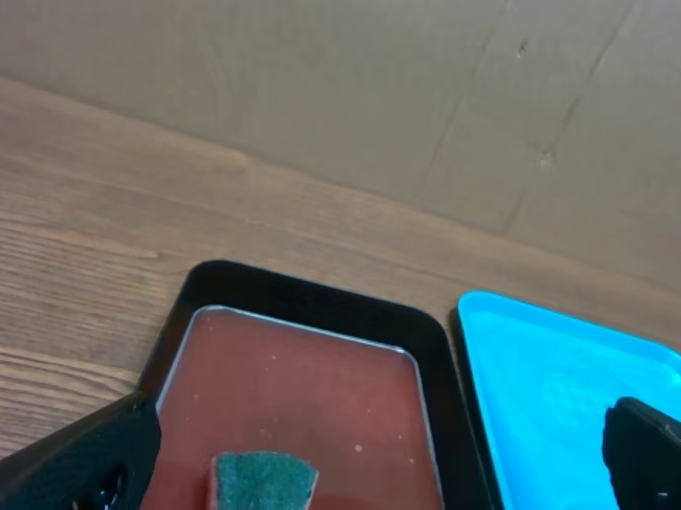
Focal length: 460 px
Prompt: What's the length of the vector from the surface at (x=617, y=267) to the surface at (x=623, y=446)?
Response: 70.5 cm.

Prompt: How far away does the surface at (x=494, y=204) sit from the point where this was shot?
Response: 63.0 cm.

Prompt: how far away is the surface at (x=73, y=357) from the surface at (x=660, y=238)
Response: 74.5 cm.

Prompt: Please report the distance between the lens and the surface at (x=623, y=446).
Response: 8.4 cm.

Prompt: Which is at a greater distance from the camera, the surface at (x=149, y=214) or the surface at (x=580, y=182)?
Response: The surface at (x=580, y=182).

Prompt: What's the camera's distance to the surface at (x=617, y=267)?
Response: 67.9 cm.

